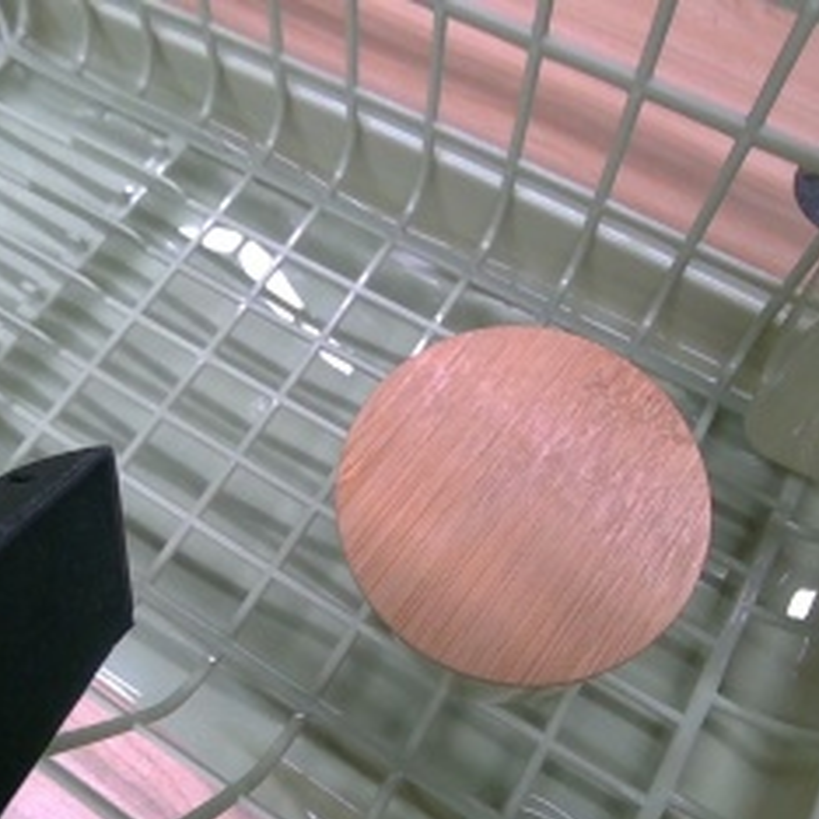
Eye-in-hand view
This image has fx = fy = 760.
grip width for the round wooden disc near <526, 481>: 0.07 meters
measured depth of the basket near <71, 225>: 0.28 meters
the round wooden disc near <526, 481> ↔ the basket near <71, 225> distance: 0.22 meters
